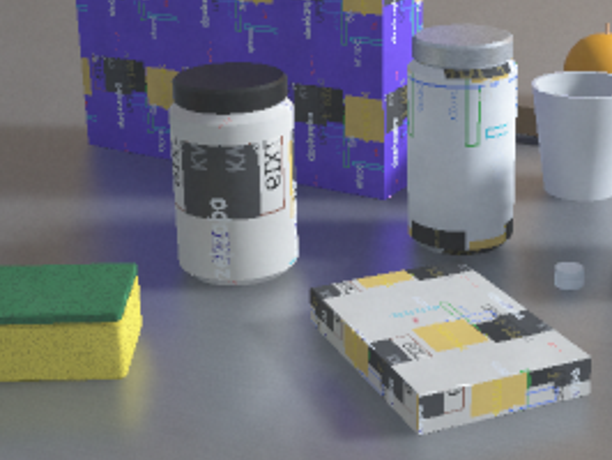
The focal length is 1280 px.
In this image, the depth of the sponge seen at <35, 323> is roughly 66.1cm.
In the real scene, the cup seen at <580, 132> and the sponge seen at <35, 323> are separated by 40.9cm, point to point.
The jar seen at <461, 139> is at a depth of 78.2cm.
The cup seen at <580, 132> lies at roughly 87.7cm from the camera.
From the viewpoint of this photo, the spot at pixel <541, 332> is 66.1cm away.
